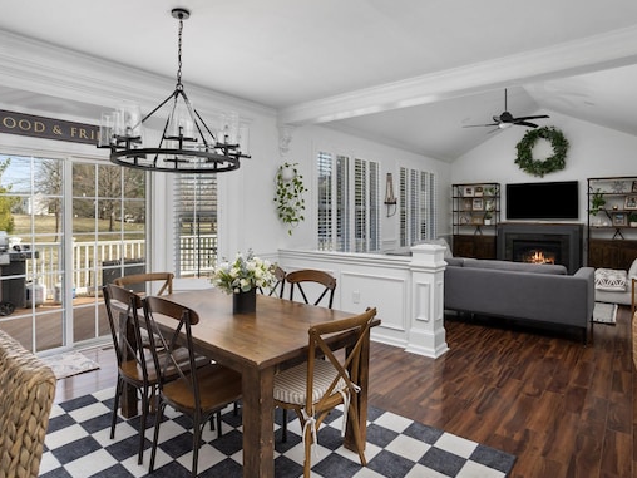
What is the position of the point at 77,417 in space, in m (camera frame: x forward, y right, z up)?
(2.85, -1.60, -1.18)

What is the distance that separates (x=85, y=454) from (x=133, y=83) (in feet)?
10.1

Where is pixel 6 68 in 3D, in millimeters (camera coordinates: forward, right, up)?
(3239, -2310, 1264)

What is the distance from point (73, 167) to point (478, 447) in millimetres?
4001

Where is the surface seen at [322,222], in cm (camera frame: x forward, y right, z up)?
(606, 6, 23)

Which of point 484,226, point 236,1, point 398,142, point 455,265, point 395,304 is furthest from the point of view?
point 484,226

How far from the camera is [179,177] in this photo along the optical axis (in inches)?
181

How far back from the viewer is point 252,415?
1912 millimetres

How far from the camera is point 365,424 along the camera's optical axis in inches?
95.7

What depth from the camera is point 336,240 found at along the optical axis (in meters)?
6.29

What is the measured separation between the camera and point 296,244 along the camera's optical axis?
5671 mm

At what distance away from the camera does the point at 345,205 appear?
21.3 feet

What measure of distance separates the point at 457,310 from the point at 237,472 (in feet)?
12.1

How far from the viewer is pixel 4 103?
3481 millimetres

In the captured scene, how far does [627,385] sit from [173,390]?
3467 millimetres

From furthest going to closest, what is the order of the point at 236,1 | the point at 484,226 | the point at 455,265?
the point at 484,226, the point at 455,265, the point at 236,1

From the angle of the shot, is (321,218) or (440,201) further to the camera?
(440,201)

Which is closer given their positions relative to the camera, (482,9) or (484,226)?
(482,9)

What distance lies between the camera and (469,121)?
777cm

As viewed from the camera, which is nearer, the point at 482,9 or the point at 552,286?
the point at 482,9

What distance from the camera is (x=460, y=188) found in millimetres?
9636

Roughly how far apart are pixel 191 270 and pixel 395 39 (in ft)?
9.99

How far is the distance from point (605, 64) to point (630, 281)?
4323 mm
